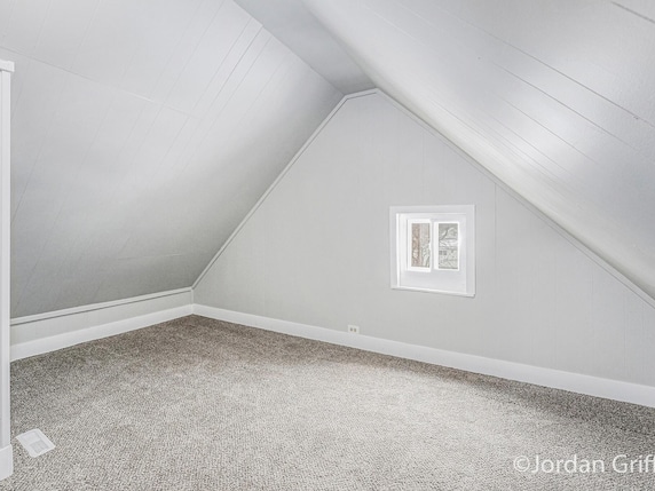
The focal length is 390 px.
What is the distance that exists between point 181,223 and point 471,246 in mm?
2540

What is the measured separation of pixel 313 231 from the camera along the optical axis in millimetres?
3759

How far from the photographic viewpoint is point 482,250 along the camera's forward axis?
2.89 meters

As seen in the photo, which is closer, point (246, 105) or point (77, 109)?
point (77, 109)

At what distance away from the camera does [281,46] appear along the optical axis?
2628 millimetres

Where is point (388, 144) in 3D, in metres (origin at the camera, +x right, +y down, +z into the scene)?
(0.52, -0.85, 3.27)

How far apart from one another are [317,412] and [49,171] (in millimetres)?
2157

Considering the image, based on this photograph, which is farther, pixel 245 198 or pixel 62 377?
pixel 245 198

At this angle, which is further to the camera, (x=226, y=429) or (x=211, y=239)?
(x=211, y=239)

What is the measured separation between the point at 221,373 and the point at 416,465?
1690mm

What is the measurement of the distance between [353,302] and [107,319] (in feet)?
8.07

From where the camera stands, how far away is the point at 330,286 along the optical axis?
3682mm

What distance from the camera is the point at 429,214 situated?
3.15 meters

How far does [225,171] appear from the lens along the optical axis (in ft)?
11.1

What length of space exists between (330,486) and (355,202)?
2312 mm

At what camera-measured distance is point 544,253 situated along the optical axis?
8.72ft

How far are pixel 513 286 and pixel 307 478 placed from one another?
1.92 meters

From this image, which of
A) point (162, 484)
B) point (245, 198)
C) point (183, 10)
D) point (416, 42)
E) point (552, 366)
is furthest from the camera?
point (245, 198)

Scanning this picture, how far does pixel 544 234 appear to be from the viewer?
8.69 feet

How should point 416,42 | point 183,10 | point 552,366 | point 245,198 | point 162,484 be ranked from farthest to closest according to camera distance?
point 245,198 > point 552,366 > point 183,10 > point 162,484 > point 416,42

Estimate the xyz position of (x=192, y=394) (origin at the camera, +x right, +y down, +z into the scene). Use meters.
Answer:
(-0.89, 0.99, 2.63)

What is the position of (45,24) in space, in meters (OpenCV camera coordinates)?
(-1.25, -0.98, 1.77)

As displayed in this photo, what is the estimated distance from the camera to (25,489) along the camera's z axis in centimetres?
171
